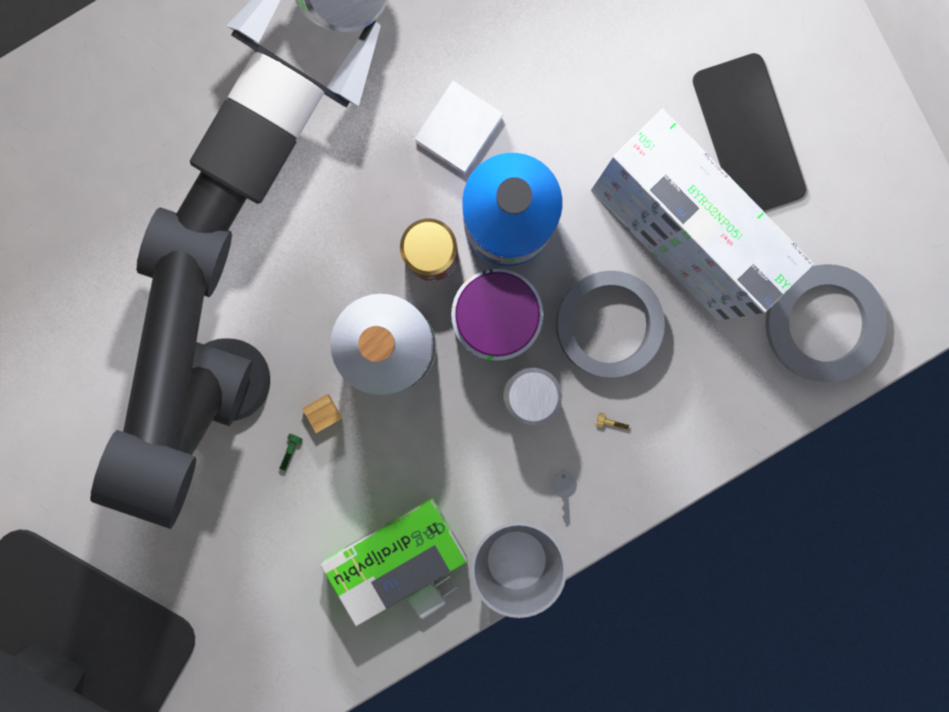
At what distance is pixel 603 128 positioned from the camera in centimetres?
192.9

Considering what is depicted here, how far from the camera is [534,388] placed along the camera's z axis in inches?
70.65

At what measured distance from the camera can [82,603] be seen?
1.918 m

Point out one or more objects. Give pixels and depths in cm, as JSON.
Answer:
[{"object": "bottle", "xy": [511, 208], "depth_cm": 161.8}, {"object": "bolt", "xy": [610, 422], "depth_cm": 191.8}]

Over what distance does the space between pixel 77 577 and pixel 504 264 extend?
1.711 ft

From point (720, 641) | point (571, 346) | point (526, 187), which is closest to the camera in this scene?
point (526, 187)

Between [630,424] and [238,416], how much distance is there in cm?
38.7

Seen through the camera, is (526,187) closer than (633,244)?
Yes

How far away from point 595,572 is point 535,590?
934mm

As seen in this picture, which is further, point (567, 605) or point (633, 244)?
point (567, 605)

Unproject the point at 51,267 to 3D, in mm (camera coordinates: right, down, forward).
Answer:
(-419, -88, 1929)

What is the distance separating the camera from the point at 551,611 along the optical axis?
2.821 metres

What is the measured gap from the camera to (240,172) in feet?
5.596

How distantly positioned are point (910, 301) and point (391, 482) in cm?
54.6

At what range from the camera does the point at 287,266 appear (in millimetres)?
1929

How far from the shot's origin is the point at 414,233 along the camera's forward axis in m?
1.795

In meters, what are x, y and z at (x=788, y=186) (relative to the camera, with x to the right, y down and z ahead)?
(0.311, -0.168, 1.921)

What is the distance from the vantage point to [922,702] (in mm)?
2820
